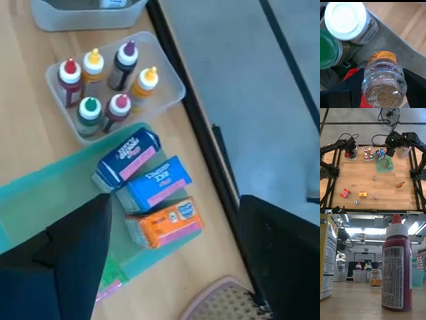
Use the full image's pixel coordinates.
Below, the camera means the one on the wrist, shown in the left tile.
### In end-effector terms, how much left/right and up/down until the tool tip points at the green tray @ column 38, row 213? Use cm.
17.6 centimetres left and 16.9 centimetres down to line up with the green tray @ column 38, row 213.

### Are my finger tips less than 40 centimetres off from the orange carton @ column 166, row 223? Write 1 for yes and 0 for no.
1

### Need depth of the green tray @ column 38, row 213 from the camera. Use cm.
The camera is 42.2 centimetres from the green tray @ column 38, row 213.

